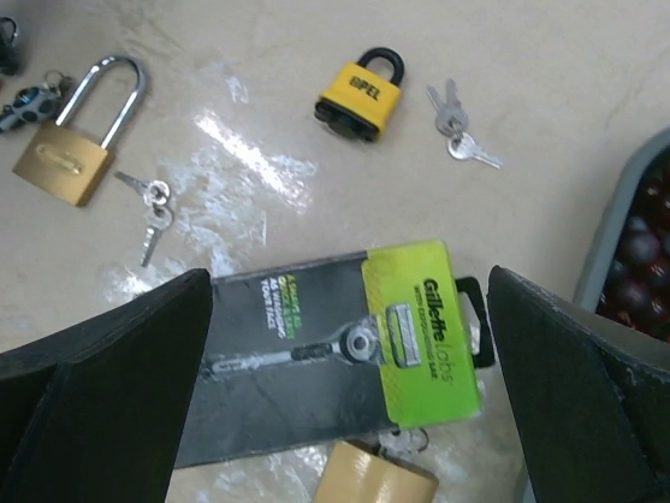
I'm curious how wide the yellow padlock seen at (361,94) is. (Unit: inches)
1.7in

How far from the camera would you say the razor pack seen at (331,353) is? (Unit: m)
0.258m

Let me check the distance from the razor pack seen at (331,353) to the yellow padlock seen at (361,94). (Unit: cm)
16.5cm

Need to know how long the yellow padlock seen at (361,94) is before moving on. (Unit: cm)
7.1cm

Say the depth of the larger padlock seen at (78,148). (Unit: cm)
32.9cm

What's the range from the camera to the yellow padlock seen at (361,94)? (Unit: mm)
312mm

